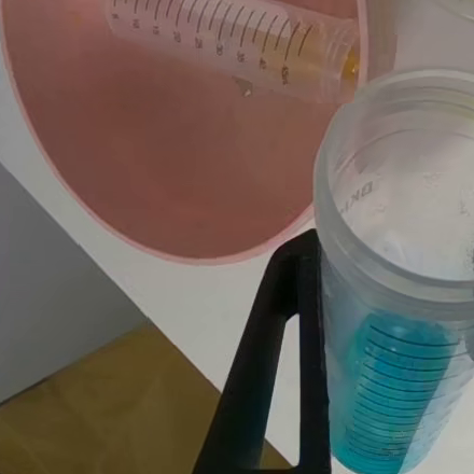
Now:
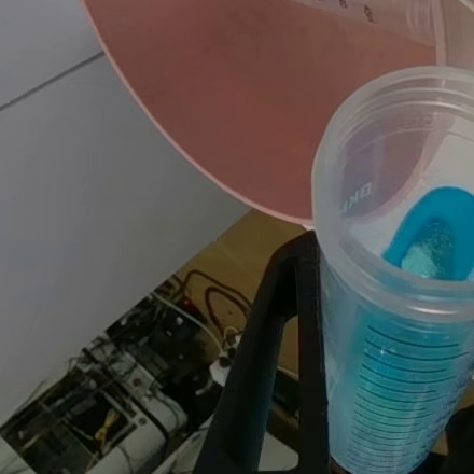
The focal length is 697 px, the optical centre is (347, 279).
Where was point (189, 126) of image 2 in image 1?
[82, 170]
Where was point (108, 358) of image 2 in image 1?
out of view
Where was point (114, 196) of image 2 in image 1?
out of view
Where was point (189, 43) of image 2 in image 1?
[94, 100]
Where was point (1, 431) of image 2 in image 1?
out of view
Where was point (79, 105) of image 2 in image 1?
out of view
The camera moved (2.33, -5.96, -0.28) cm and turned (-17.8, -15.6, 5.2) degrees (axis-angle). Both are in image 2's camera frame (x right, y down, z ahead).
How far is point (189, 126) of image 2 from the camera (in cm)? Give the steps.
In image 1: (82, 170)
Lens distortion: small
With the camera's turn undone = (82, 170) rotated by (17.8, 15.6, -5.2) degrees = (251, -38)
Disparity in y = -38 - 126 = -164 px
Pixels from centre = -38 - 279 = -317 px
Depth = (focal length * move down - pixels from centre * move ahead) / disparity = (697 * (-5.96) - (-317) * (-0.28)) / (-164) = (-4154.12 - 88.76) / (-164) = -4242.88 / (-164) = 25.9 cm
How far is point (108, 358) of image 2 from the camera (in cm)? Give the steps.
In image 1: out of view, so can't triangulate
Estimated depth ~ 265.9 cm
